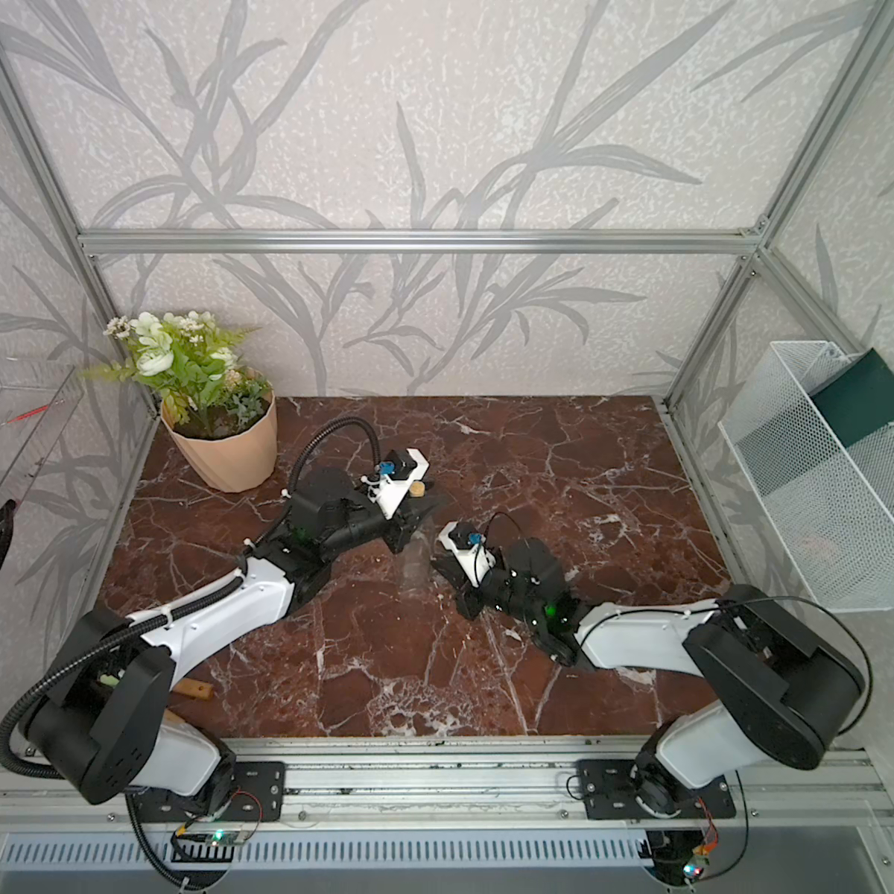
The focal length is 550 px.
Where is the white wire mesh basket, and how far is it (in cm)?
(884, 527), 61.0 cm
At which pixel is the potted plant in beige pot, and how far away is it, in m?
(220, 417), 1.037 m
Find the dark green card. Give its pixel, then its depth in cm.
(865, 395), 74.3 cm
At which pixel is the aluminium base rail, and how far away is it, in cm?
(305, 785), 76.6 cm
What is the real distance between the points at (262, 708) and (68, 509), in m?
0.497
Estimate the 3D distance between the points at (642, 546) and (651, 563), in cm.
3.4
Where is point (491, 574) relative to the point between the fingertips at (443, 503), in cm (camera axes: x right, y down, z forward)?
6.8, 10.1, 0.3
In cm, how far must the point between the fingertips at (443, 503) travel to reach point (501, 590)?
14.3
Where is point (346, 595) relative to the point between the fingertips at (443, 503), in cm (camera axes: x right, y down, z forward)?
-15.0, 17.5, 16.3
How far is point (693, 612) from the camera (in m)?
0.532
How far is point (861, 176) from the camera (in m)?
0.785
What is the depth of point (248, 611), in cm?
55.4
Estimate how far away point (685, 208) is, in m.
0.944
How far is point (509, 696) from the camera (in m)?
0.834
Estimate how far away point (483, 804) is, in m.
0.744
